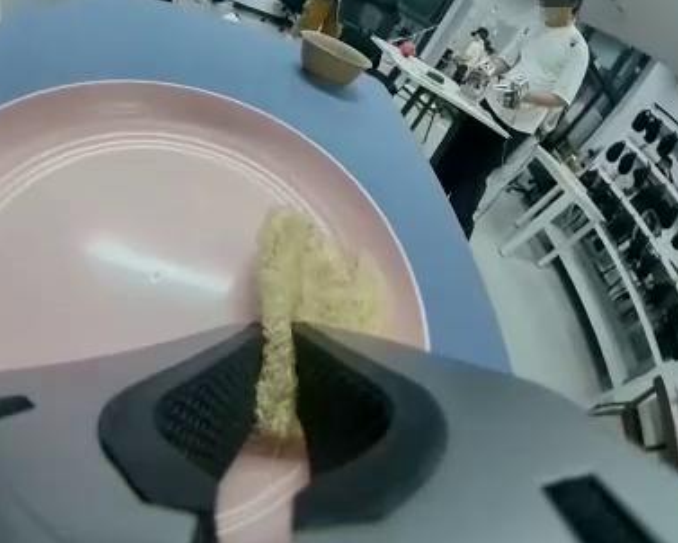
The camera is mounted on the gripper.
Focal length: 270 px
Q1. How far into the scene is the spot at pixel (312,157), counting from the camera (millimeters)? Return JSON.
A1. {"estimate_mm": 167}

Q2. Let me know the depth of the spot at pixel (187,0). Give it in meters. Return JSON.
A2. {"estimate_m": 1.973}

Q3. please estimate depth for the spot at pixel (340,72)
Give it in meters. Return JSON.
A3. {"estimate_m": 0.305}

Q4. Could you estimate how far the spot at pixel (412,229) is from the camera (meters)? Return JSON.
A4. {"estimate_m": 0.244}

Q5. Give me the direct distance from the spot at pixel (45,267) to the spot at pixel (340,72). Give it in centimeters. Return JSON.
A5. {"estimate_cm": 38.1}

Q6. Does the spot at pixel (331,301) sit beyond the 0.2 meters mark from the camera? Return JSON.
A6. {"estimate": false}

